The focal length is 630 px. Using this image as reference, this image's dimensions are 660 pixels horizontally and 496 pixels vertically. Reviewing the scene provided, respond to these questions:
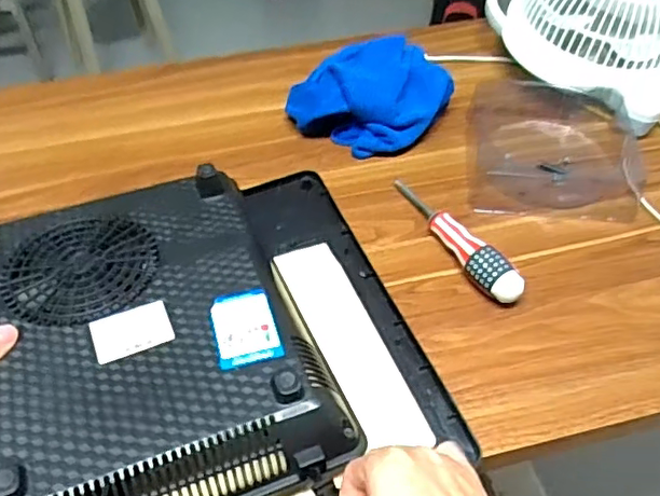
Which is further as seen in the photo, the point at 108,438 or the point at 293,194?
the point at 293,194

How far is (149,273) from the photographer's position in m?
0.513

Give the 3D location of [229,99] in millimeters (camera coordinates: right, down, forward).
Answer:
(-124, -182, 771)

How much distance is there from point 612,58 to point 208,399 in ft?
2.059

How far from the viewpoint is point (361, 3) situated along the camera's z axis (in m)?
2.511

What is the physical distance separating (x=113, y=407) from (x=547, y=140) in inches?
21.61

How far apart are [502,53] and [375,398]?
0.515m

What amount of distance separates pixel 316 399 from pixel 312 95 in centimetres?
39.1

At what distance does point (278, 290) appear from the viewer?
0.541 meters

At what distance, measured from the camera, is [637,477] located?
1323 millimetres

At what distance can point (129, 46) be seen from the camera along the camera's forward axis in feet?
7.305

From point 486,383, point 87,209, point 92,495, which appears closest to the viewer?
point 92,495

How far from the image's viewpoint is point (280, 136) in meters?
0.728

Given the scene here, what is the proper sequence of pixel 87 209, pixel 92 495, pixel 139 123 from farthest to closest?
pixel 139 123, pixel 87 209, pixel 92 495

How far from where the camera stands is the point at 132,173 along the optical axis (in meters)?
0.699

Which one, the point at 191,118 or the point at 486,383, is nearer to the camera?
the point at 486,383

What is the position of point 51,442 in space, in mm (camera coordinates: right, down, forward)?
(-179, 125, 403)

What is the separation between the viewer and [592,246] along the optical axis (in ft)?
2.035

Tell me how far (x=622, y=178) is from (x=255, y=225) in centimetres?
39.9

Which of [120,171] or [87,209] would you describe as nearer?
[87,209]

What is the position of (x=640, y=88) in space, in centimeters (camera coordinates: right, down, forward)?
(36.0, -18.5, 73.1)

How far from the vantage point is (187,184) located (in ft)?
2.037

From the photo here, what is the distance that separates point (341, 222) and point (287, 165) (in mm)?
106
